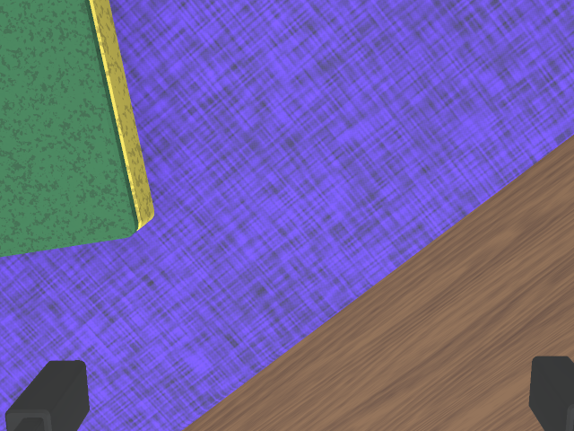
shallower of the sponge at (33, 129) and point (8, 396)	The sponge at (33, 129).
proximity winner point (64, 145) vs point (197, 303)	Point (64, 145).
point (9, 305) depth from viewpoint	25.4 cm.
point (97, 92) camera depth	20.9 cm.
point (439, 55) to the sponge at (33, 129) dist	13.1 cm.
3D dist point (9, 305) to point (8, 396)	3.6 cm.
